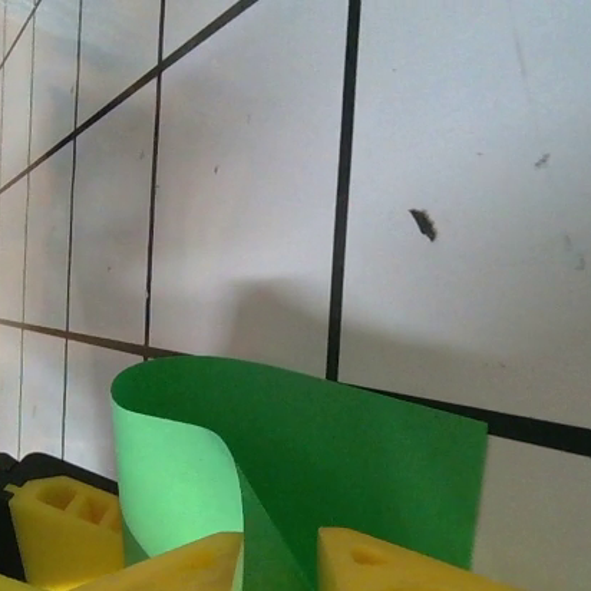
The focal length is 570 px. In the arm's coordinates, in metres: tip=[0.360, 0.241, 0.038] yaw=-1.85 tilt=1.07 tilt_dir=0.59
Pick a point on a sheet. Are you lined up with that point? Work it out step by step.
Sheet: pixel (369, 459)
Where the gripper would land if lowered straight down: (280, 559)
Offset right in the image ≈ 0.000 m
Offset up in the image ≈ 0.016 m
Image right, in the arm's axes = (cos(yaw), sin(yaw)) = (cos(-1.85), sin(-1.85)) = (-0.276, -0.961)
Image up, in the arm's axes = (-sin(yaw), cos(yaw)) = (0.961, -0.276)
Move = offset right * image right + offset up * image up = 0.000 * (-0.276, -0.961) + 0.016 * (0.961, -0.276) = (0.015, -0.004) m
Goal = tip + move = (0.360, 0.241) + (0.015, -0.004) = (0.375, 0.237) m
Length of the move = sqrt(0.015^2 + (-0.004)^2) = 0.016 m
Lined up (within 0.02 m)? 0.016 < 0.02, so yes
